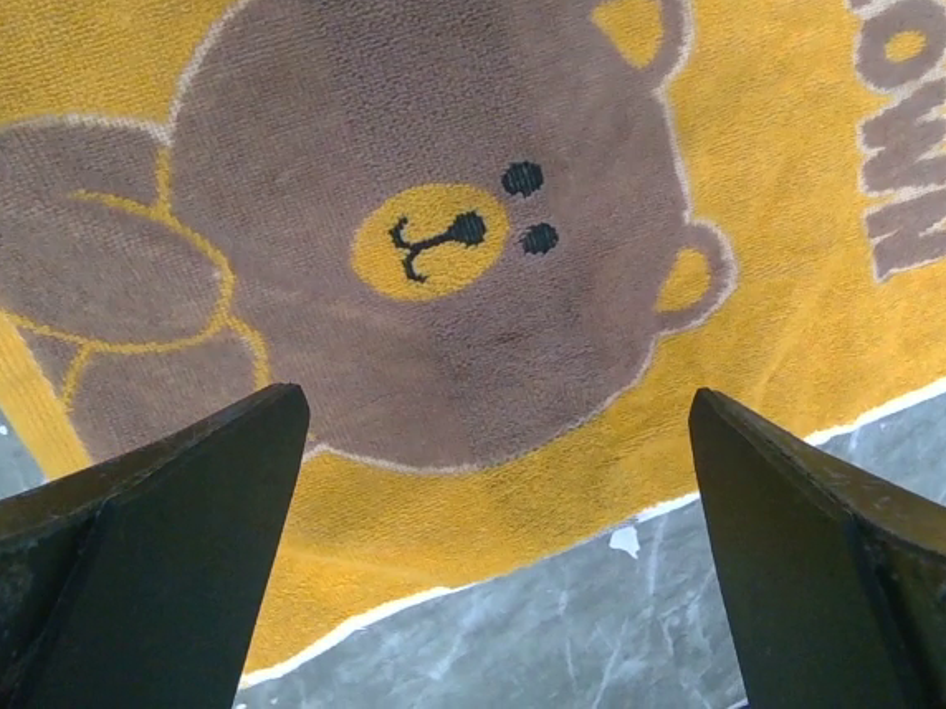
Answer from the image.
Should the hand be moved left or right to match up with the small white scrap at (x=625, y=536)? right
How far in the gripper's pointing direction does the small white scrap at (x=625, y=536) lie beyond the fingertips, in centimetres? 2.4 cm
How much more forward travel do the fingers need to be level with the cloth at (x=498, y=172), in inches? 3.2 in
